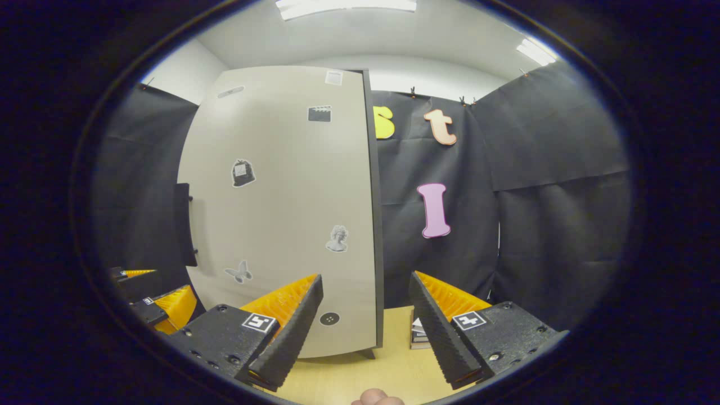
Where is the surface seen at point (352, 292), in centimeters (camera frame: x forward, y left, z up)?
(29.6, 1.6, -17.7)

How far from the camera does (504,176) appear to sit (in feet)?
2.349

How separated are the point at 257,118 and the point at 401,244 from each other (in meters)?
0.741

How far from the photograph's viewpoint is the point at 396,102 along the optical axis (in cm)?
84.4

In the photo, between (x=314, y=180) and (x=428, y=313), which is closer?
(x=428, y=313)

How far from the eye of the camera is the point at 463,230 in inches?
30.75

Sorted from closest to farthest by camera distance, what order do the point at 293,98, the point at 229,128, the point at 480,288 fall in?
1. the point at 229,128
2. the point at 293,98
3. the point at 480,288

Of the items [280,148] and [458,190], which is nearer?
[280,148]

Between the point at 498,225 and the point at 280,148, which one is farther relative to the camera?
the point at 498,225

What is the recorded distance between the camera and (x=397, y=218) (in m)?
0.788

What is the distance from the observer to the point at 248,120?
8.95 inches

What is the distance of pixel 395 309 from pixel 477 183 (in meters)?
0.809

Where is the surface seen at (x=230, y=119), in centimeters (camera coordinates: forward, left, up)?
(21.3, 22.8, 17.3)

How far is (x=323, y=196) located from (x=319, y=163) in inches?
2.41

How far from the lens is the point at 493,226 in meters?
0.775

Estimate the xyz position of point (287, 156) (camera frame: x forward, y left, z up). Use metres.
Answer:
(0.258, 0.116, 0.091)

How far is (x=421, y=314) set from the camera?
10.4cm

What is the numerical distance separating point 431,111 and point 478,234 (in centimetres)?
81.8

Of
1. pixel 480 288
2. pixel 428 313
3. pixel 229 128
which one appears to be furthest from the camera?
pixel 480 288

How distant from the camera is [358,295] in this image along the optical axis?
30.0cm

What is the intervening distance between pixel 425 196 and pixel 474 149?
1.511 ft

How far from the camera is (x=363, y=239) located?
0.308 m

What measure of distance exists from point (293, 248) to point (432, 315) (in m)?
0.230
